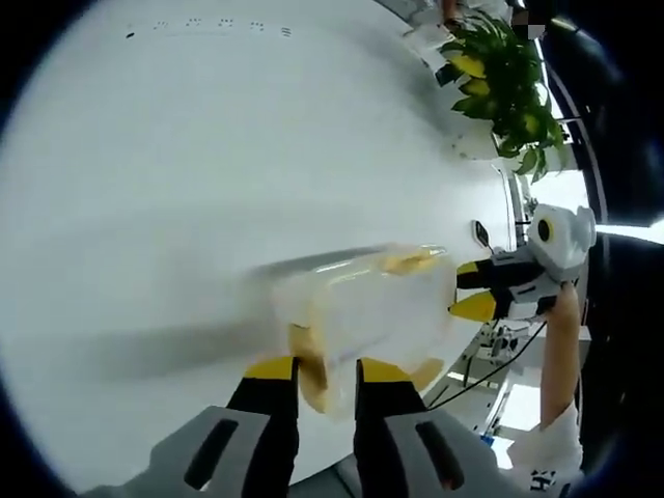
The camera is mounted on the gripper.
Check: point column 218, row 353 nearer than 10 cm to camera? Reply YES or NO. NO
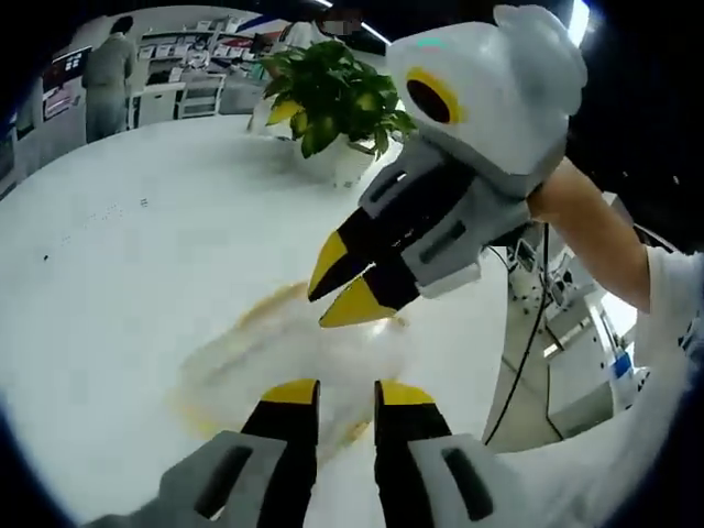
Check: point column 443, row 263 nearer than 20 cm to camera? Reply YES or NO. YES
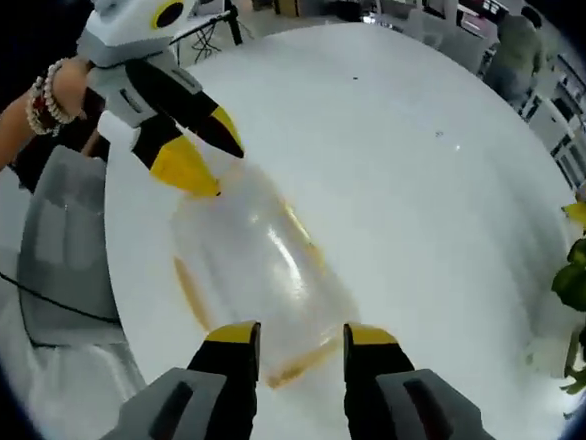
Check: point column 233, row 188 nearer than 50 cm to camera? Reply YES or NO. YES
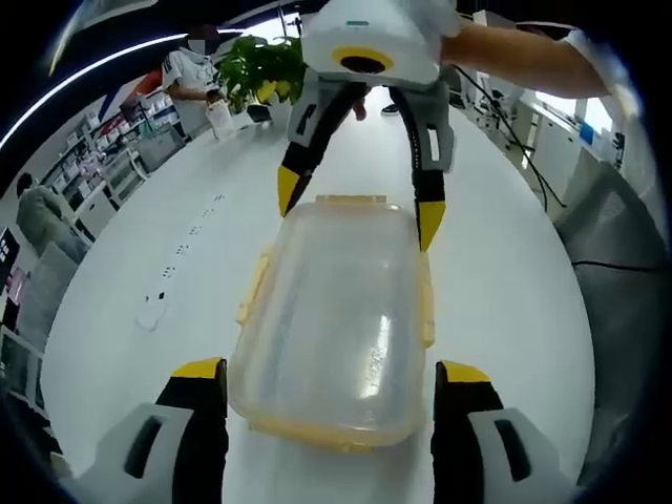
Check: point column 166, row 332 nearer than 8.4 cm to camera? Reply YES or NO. NO
